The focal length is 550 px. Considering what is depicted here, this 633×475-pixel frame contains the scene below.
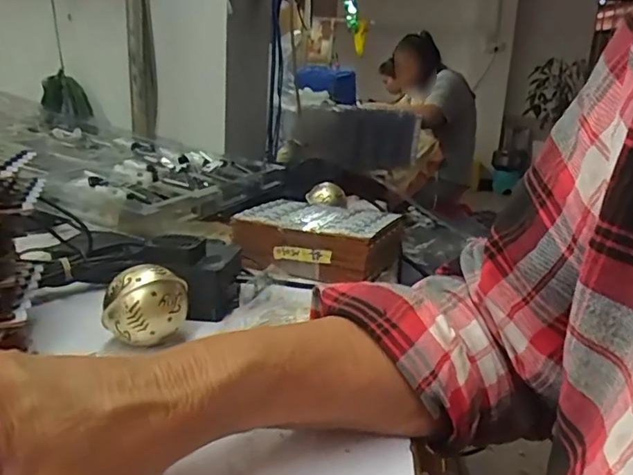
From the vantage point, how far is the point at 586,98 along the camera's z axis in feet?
0.875

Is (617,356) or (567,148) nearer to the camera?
(617,356)

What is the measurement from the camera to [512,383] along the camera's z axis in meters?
0.313

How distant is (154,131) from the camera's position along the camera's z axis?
1105mm

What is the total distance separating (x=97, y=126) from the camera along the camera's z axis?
940 millimetres

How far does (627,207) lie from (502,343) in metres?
0.121

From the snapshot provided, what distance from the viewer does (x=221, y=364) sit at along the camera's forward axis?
233 millimetres

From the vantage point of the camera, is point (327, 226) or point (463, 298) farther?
point (327, 226)

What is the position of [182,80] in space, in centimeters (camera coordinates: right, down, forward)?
(-27.9, -32.7, 114.4)

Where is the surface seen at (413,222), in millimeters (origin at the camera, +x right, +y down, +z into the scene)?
(407, -62, 2293)

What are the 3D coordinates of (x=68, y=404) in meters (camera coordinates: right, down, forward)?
(-0.085, 0.057, 0.188)

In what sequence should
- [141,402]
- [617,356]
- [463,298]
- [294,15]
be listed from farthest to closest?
[294,15], [463,298], [617,356], [141,402]

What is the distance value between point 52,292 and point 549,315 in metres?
0.394

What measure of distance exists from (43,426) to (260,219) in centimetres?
39.0

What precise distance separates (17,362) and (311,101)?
1.270 meters

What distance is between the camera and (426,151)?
2472 mm

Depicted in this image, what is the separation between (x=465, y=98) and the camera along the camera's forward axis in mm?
2461

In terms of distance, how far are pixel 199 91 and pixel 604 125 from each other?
1.103 metres

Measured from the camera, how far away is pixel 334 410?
0.264 meters

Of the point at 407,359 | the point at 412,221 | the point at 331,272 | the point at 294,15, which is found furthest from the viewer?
the point at 412,221

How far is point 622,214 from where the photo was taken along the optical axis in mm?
219

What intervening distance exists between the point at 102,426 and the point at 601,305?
0.202m

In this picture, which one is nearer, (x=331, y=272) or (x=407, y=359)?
(x=407, y=359)
